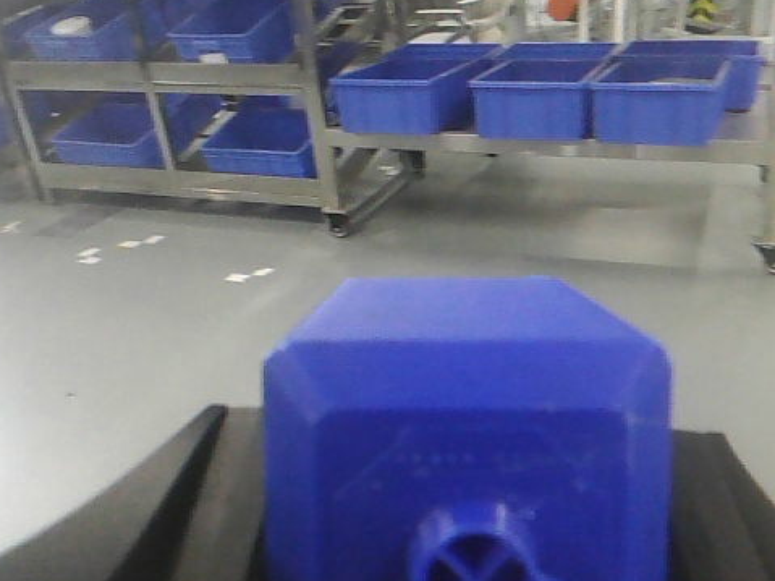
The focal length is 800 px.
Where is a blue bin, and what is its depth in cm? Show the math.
Location: (647, 101)
Edges: (594, 101), (724, 101)
Size in pixels = 724 - 594 = 130 px
Physical size ~ 34.4 cm
Distance from the camera = focal length * physical size / size in pixels = 800 * 34.4 / 130 = 211.7 cm
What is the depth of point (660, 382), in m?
0.08
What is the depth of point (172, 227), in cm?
300.9
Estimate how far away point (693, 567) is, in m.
0.08
